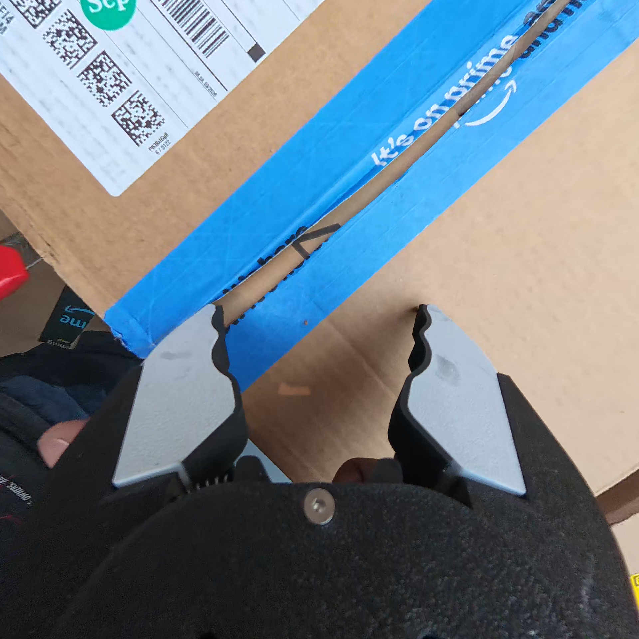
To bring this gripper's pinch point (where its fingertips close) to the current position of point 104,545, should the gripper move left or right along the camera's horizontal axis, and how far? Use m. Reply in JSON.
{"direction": "left", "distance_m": 0.037}

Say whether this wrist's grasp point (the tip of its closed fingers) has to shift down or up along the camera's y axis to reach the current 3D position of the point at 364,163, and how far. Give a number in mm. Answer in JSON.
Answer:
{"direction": "up", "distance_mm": 67}

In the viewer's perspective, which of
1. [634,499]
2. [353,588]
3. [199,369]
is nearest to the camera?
[353,588]

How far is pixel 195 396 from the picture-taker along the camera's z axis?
7.5 cm

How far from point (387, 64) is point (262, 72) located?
0.06 metres

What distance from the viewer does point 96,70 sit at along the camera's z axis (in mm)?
123

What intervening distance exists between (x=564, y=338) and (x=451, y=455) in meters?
0.12

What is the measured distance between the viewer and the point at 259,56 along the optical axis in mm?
124

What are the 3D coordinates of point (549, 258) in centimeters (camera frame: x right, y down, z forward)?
(11.3, -3.0, 13.2)

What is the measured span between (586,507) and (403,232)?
0.11 metres

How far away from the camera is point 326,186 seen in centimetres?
13.2

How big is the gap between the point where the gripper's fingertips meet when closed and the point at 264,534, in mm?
109

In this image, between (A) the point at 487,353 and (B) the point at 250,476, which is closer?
(B) the point at 250,476

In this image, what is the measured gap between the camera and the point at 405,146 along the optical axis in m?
0.13

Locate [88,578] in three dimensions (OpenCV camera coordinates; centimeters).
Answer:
(-3.7, 4.1, 4.3)

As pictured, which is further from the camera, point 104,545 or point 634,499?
point 634,499

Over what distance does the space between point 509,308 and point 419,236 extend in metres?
0.06

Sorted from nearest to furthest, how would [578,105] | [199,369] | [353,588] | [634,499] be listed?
[353,588] → [199,369] → [578,105] → [634,499]

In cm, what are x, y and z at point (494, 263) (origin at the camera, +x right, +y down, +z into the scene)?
(8.7, -2.8, 13.3)

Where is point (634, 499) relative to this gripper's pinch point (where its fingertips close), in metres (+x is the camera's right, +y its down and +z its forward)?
(0.177, 0.110, 0.007)

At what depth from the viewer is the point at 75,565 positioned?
0.04 meters

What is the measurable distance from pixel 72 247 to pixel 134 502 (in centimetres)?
13.4

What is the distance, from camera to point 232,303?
0.14m

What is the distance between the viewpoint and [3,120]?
0.408 feet

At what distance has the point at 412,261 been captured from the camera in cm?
13.3

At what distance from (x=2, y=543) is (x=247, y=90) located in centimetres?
31.0
